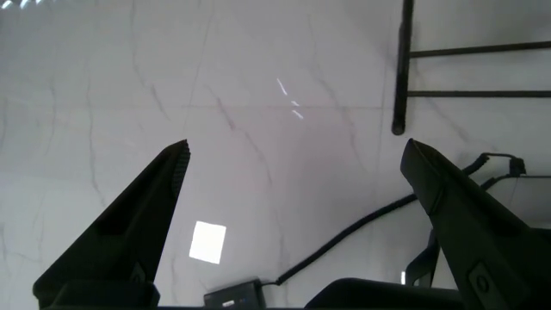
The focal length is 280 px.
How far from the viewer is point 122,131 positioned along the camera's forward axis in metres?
1.32

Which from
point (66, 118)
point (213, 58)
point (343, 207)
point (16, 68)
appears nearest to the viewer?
point (343, 207)

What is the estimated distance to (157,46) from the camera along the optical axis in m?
1.38

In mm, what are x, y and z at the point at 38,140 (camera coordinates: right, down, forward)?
(-1270, -83, 1501)

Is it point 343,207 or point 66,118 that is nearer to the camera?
point 343,207

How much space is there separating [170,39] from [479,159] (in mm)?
1365

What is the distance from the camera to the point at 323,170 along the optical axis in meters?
0.96

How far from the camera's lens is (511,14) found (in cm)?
87.5

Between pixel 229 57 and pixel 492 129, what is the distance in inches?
38.97

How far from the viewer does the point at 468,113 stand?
0.85 metres

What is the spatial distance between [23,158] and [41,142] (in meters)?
0.14

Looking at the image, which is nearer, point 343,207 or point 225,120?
point 343,207

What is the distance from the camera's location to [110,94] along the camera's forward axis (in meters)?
1.41

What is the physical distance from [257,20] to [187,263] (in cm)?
103.7

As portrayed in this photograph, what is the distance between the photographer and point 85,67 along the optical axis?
1524 millimetres

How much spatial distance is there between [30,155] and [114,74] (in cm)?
64.2

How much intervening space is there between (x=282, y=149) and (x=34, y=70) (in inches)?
66.02

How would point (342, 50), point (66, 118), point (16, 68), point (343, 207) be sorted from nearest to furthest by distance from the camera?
1. point (343, 207)
2. point (342, 50)
3. point (66, 118)
4. point (16, 68)

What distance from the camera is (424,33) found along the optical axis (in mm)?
956

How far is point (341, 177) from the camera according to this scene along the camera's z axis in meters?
0.94

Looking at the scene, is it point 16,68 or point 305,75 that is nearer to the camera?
point 305,75

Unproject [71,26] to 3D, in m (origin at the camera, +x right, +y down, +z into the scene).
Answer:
(-1.214, -0.780, 1.667)

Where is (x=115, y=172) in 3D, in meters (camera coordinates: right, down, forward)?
(-0.717, 0.076, 1.271)
